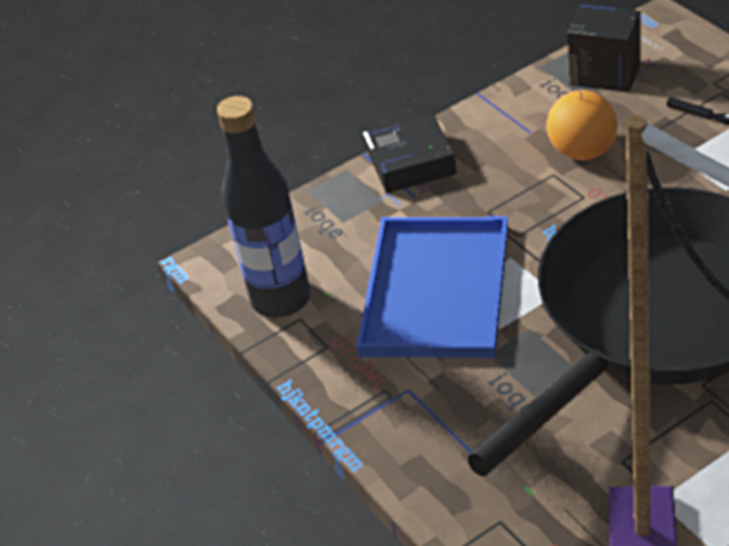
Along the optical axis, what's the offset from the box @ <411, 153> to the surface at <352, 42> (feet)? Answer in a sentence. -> The offset in depth of the surface at <352, 42> relative to the box @ <411, 153> is 4.3 feet.
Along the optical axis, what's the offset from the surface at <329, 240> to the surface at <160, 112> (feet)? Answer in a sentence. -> The offset in depth of the surface at <160, 112> relative to the surface at <329, 240> is 4.1 feet.
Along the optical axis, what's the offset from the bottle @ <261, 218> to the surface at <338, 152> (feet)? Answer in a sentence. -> The offset in depth of the surface at <338, 152> relative to the bottle @ <261, 218> is 4.1 feet.
